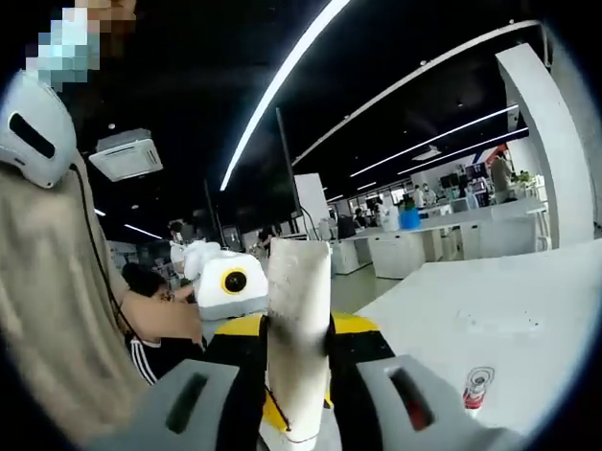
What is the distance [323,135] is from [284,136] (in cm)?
326.0

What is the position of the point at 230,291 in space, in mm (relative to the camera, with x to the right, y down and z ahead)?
(-65, 61, 172)

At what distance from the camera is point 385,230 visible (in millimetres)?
2996

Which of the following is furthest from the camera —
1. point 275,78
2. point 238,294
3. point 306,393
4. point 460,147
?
point 460,147

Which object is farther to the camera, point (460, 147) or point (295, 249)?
point (460, 147)

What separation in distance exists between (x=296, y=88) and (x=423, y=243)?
2744mm

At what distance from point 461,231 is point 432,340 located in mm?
2017

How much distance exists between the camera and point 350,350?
72mm

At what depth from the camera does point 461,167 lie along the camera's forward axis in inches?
151.00

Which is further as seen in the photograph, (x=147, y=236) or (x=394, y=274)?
(x=147, y=236)

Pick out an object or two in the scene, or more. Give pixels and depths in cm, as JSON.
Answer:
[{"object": "tube", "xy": [298, 331], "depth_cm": 9.6}]

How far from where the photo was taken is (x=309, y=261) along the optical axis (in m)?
0.102

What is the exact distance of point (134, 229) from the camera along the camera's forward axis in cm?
402.7

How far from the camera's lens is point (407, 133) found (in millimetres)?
3618

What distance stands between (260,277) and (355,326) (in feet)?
0.397

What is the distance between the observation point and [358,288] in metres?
2.876

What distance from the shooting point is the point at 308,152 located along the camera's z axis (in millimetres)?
4030

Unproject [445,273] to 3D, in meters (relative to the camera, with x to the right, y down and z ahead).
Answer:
(0.725, 0.241, 0.804)
